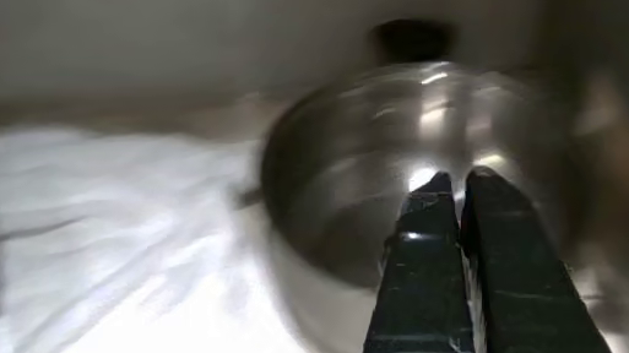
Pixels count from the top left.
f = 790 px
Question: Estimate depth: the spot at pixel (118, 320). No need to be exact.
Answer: 61 cm

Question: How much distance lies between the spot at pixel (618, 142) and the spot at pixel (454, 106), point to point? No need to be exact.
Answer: 15 cm

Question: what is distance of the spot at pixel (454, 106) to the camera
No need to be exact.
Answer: 65 cm

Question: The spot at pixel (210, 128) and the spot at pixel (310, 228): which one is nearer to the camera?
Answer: the spot at pixel (310, 228)

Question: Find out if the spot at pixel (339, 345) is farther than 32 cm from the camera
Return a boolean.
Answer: true

